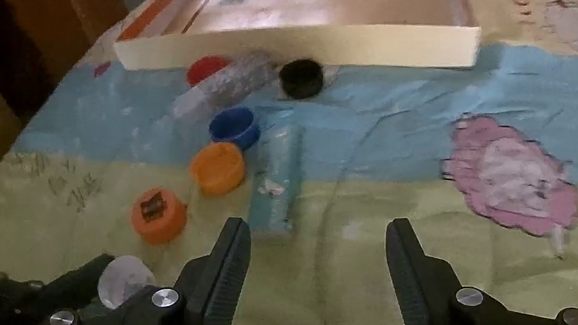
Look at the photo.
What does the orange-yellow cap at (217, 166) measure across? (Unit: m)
0.031
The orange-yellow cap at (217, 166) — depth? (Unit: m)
0.198
